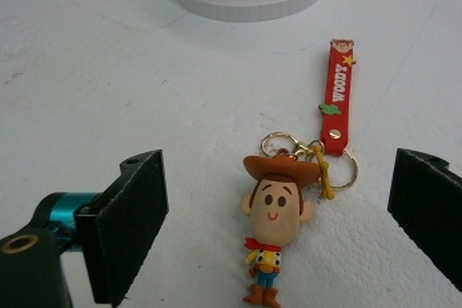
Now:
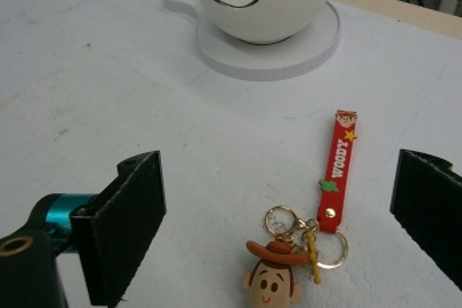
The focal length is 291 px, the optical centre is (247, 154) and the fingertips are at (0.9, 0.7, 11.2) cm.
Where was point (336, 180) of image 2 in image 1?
[337, 104]
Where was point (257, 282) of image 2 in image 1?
[260, 198]
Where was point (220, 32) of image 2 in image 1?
out of view
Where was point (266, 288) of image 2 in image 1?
[272, 203]
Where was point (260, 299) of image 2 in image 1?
[265, 217]
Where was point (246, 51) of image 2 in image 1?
out of view
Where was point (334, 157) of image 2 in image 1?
[333, 82]
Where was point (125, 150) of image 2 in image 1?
[93, 89]
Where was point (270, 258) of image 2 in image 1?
[275, 168]
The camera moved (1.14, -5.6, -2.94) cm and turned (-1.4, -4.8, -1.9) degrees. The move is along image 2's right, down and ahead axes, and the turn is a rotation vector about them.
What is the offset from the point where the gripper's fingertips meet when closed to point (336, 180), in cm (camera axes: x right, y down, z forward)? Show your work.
Same point in image 1: (337, 104)
Lens distortion: small
Corrected for the turn = (337, 104) rotated by (1.4, 4.8, 1.9) degrees = (367, 99)
Disparity in y = 99 - 180 = -81 px
Pixels from centre = 99 - 154 = -55 px
Depth = (focal length · move down - pixels from centre · move ahead) / disparity = (291 · (-5.6) - (-55) · (-2.94)) / (-81) = (-1629.6 - 161.7) / (-81) = -1791.3 / (-81) = 22.1 cm
Right of the camera = (x - centre x) · depth / focal length = (336 - 247) · 22.1 / 291 = 6.8 cm
Down from the camera = (y - centre y) · depth / focal length = (180 - 154) · 22.1 / 291 = 2.0 cm
From the fingertips = (right, down, depth) - fingertips = (6.8, 2.0, 22.1) - (0.9, 0.7, 11.2) = (5.9, 1.3, 10.9) cm
Between the fingers? no
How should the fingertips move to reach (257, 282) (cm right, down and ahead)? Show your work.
Same point in image 1: (260, 198)
Lens distortion: small
Corrected for the turn = (260, 198) rotated by (1.4, 4.8, 1.9) degrees = (283, 192)
Disparity in y = 192 - 282 = -90 px
Pixels from centre = 192 - 154 = 38 px
Depth = (focal length · move down - pixels from centre · move ahead) / disparity = (291 · (-5.6) - 38 · (-2.94)) / (-90) = (-1629.6 - (-111.72)) / (-90) = -1517.88 / (-90) = 16.9 cm
Right of the camera = (x - centre x) · depth / focal length = (257 - 247) · 16.9 / 291 = 0.6 cm
Down from the camera = (y - centre y) · depth / focal length = (282 - 154) · 16.9 / 291 = 7.4 cm
From the fingertips = (right, down, depth) - fingertips = (0.6, 7.4, 16.9) - (0.9, 0.7, 11.2) = (-0.3, 6.7, 5.7) cm
Between the fingers? no
